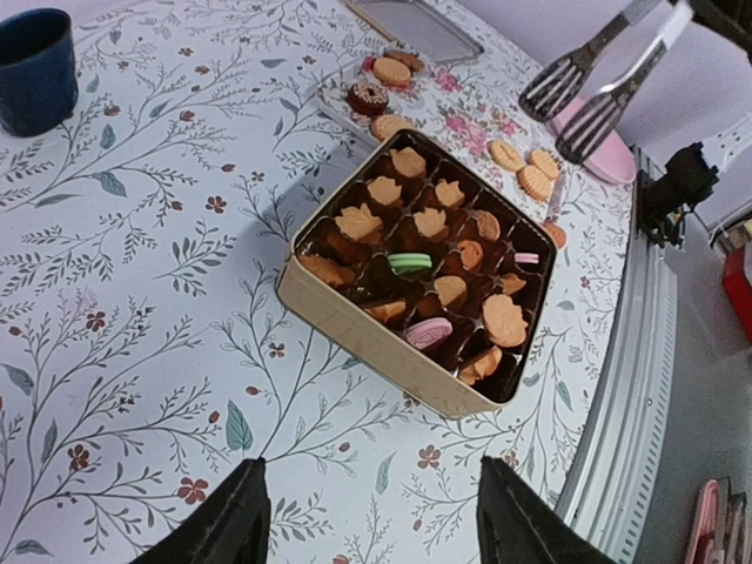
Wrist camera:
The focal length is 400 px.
Prompt: Hit the round golden cookie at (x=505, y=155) from its right side, as seen in the image: would it move toward the picture's middle?
Options: yes | no
Response: yes

Prompt: If this photo were printed and then turned round through a half circle, which side would the round golden cookie be on, left or right?
Options: right | left
Response: left

Prompt: Assuming x increases rightward, does the floral cloth at (x=158, y=364) have a larger x-coordinate than the image's centre pixel?
Options: no | yes
Response: no

Prompt: To get the floral cloth at (x=158, y=364) out of the picture by the longest sideways route, do I slide it right or left?
Options: left | right
Response: right

